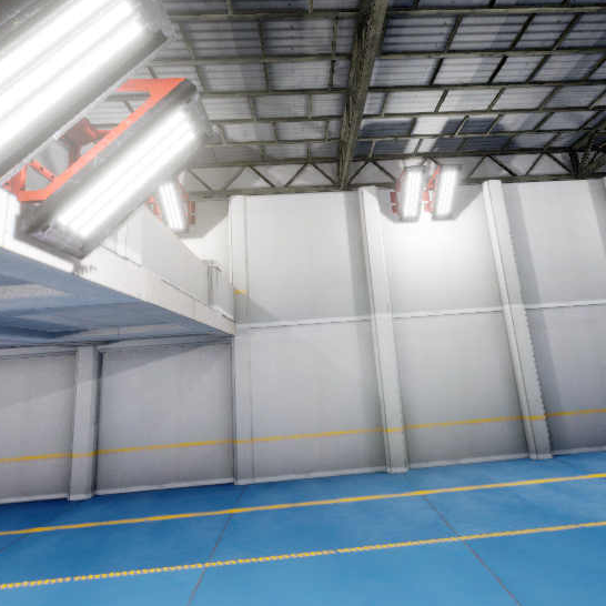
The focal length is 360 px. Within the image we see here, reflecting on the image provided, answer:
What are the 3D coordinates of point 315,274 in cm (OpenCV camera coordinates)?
(39, -85, 1030)

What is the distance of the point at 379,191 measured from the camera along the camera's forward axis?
35.1ft

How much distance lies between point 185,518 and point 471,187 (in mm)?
11511

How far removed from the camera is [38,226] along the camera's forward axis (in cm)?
251

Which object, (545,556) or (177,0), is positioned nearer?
(545,556)

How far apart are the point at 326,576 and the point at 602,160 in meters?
12.5

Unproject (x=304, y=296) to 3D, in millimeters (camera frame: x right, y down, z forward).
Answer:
(72, -200, 10199)

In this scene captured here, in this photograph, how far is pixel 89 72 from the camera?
2055 mm

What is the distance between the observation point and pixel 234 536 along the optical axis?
6563 millimetres

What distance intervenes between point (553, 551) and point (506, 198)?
9235 mm

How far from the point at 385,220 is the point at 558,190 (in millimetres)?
5658

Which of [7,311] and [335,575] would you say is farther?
[335,575]

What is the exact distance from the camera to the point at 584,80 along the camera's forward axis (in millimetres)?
8012

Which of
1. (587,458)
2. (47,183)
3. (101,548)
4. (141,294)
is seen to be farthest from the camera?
(587,458)

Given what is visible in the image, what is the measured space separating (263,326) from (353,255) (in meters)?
3.32

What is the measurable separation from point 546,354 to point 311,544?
820cm

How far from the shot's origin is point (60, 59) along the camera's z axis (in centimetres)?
190

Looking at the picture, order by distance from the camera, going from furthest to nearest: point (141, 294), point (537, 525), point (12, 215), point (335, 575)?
point (537, 525)
point (335, 575)
point (141, 294)
point (12, 215)

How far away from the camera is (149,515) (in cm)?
793

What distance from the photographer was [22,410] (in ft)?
32.8

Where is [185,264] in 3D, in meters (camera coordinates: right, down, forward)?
(-2.12, -0.72, 6.58)

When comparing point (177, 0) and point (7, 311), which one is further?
point (177, 0)

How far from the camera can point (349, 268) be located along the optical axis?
406 inches
